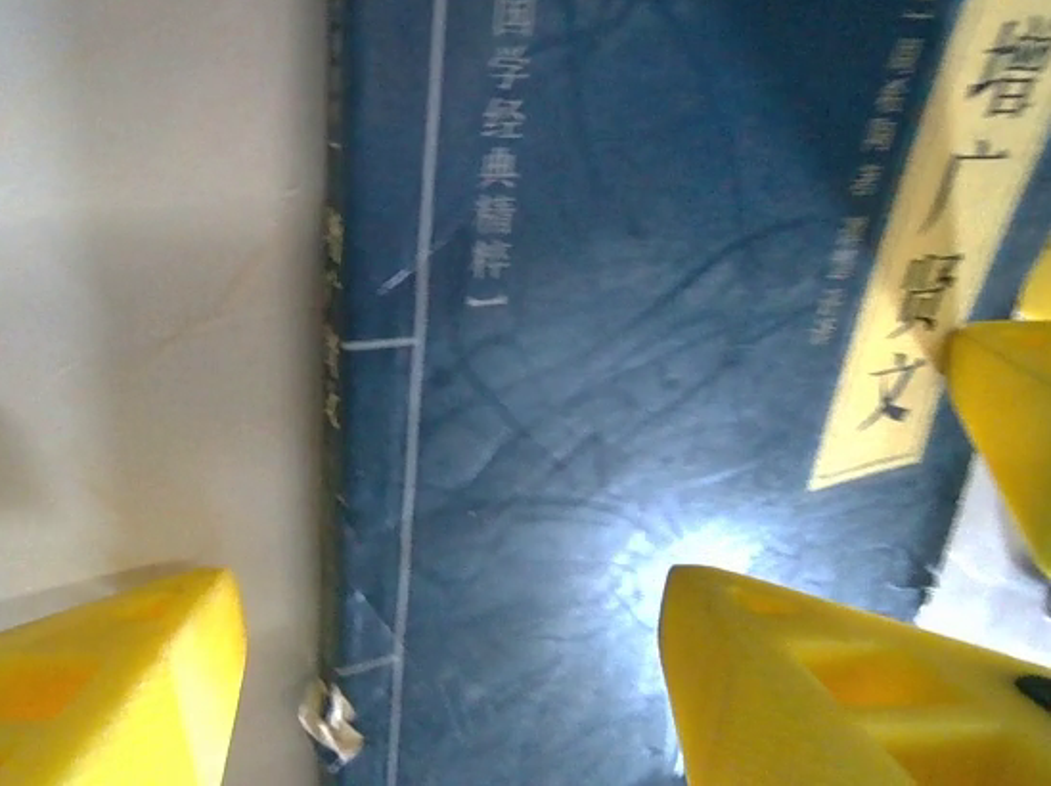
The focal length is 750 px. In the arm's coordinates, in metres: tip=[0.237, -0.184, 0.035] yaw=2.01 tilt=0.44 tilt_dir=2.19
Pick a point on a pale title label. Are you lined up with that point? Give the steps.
Pale title label: at (981, 136)
Spot straight below the gripper: (416, 545)
Gap right in the image ≈ 0.097 m
Gap up in the image ≈ 0.048 m
Image right, in the arm's axes = (cos(yaw), sin(yaw)) = (cos(2.01), sin(2.01)) = (-0.425, 0.905)
Image up, in the arm's axes = (-sin(yaw), cos(yaw)) = (-0.905, -0.425)
Move = gap right × image right + gap up × image up = 0.097 × (-0.425, 0.905) + 0.048 × (-0.905, -0.425) = (-0.085, 0.067) m
Goal = tip + move = (0.237, -0.184) + (-0.085, 0.067) = (0.152, -0.117) m
Length of the move = √((-0.085)² + 0.067²) = 0.108 m
Lined up (within 0.02 m)? 0.108 ≥ 0.02, so no
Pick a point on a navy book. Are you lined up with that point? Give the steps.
Navy book: at (688, 136)
Spot straight below the gripper: (416, 545)
Gap right in the image ≈ 0.039 m
Gap up in the image ≈ 0.052 m
Image right, in the arm's axes = (cos(yaw), sin(yaw)) = (cos(2.01), sin(2.01)) = (-0.425, 0.905)
Image up, in the arm's axes = (-sin(yaw), cos(yaw)) = (-0.905, -0.425)
Move = gap right × image right + gap up × image up = 0.039 × (-0.425, 0.905) + 0.052 × (-0.905, -0.425) = (-0.064, 0.013) m
Goal = tip + move = (0.237, -0.184) + (-0.064, 0.013) = (0.173, -0.171) m
Length of the move = √((-0.064)² + 0.013²) = 0.065 m
Lined up (within 0.02 m)? 0.065 ≥ 0.02, so no
